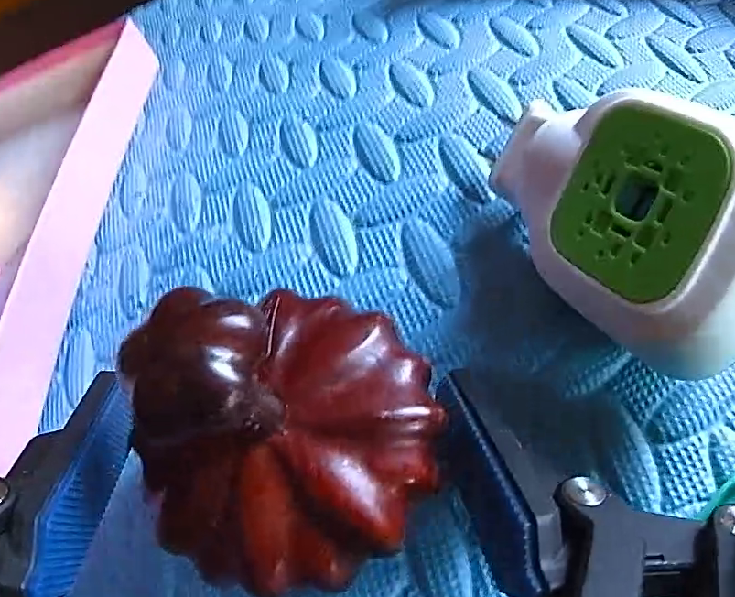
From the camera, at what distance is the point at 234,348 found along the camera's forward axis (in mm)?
102

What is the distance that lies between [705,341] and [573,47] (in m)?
0.137

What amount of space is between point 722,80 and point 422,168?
0.113m

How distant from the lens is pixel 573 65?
0.577ft

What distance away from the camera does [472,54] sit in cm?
19.2

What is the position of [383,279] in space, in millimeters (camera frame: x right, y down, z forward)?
(4, -5, 153)

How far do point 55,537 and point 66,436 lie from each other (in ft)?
0.076

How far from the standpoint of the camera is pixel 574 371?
0.414 feet

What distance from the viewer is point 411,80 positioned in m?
0.193

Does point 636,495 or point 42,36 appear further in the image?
point 42,36

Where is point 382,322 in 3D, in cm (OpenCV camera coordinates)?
(0.3, 0.5, 11.2)

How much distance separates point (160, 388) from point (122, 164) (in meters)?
0.154

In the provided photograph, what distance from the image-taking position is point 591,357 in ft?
0.415

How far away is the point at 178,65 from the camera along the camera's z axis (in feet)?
0.812

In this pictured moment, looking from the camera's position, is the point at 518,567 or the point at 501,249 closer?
the point at 518,567

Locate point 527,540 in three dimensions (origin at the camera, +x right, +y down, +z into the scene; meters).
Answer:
(0.024, 0.036, 0.076)

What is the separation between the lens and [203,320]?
10.5 cm

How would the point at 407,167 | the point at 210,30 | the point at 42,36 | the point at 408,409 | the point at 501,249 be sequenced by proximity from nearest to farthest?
the point at 408,409, the point at 501,249, the point at 407,167, the point at 210,30, the point at 42,36

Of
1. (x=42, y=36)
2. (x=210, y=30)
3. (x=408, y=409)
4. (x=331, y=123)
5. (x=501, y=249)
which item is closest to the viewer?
(x=408, y=409)

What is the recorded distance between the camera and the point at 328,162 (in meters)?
0.182

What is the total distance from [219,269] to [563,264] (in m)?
0.105

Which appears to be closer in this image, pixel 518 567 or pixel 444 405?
pixel 518 567

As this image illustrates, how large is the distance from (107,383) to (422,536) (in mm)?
75
